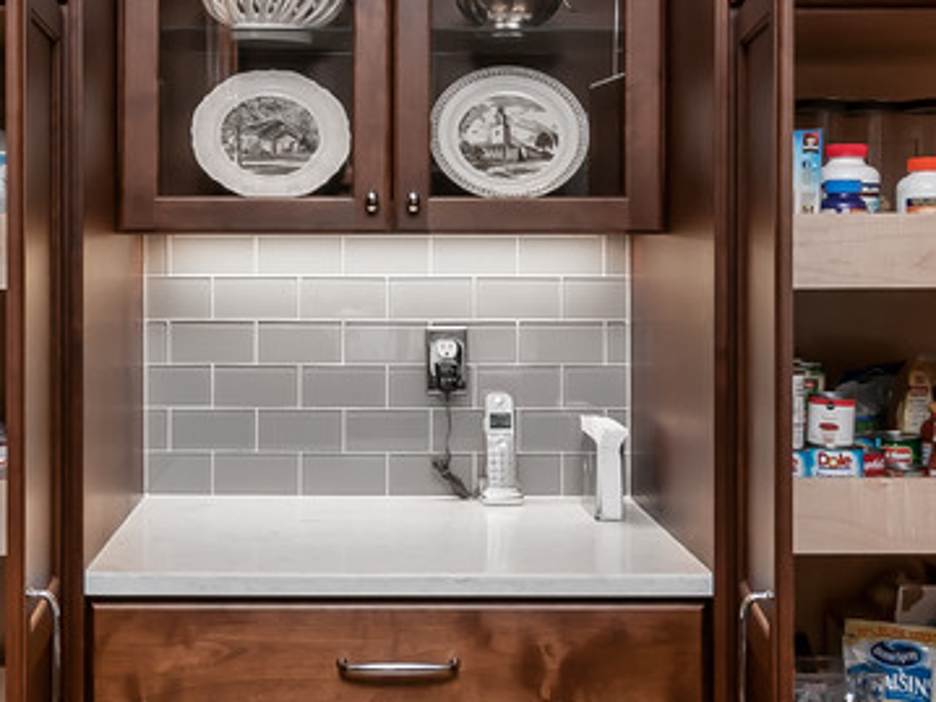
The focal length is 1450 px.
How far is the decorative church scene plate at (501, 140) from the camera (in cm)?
237.9
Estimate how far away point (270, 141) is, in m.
2.354
